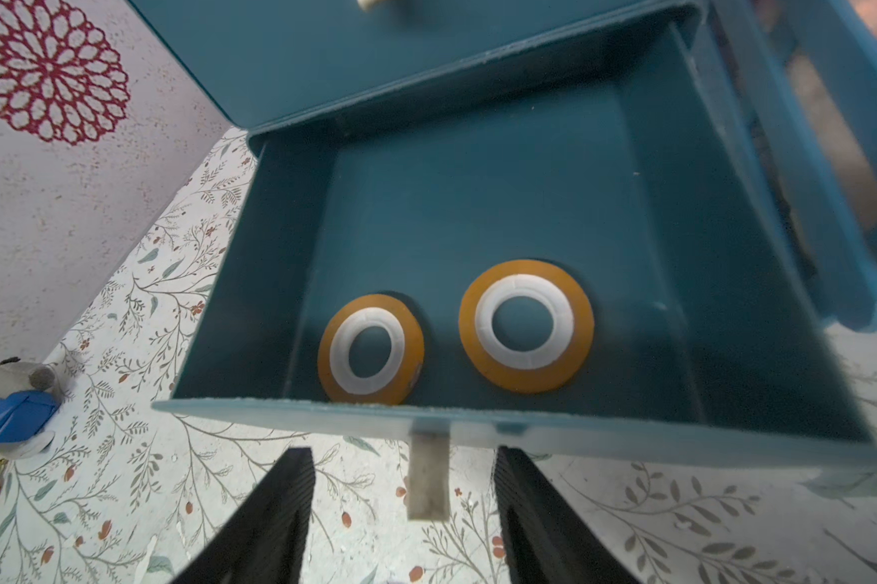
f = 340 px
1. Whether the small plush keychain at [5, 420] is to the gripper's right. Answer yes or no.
No.
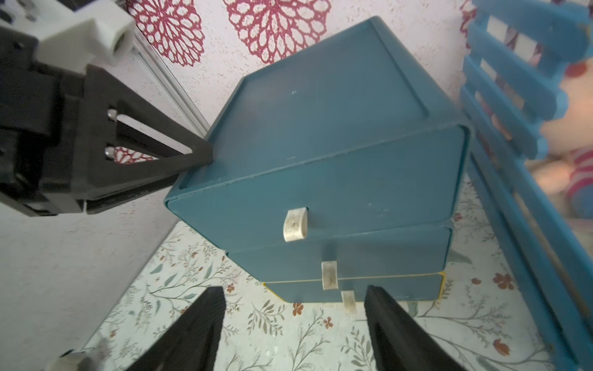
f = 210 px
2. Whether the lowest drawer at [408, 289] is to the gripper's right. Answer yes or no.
Yes.
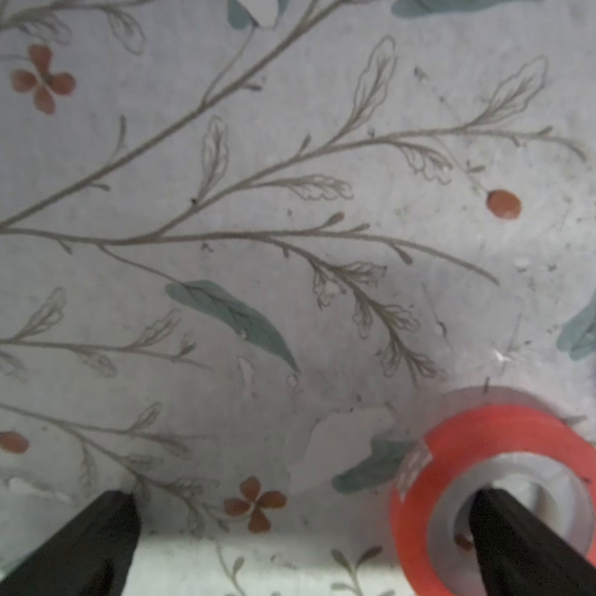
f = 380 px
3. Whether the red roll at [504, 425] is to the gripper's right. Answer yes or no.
Yes.
